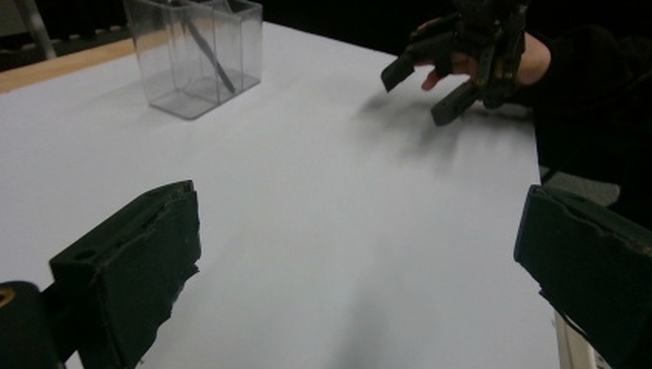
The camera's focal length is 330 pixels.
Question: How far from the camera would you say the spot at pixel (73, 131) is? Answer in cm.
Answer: 29.2

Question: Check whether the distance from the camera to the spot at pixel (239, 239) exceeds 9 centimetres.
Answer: yes

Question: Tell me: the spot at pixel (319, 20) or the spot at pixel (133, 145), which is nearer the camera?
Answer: spot at pixel (133, 145)

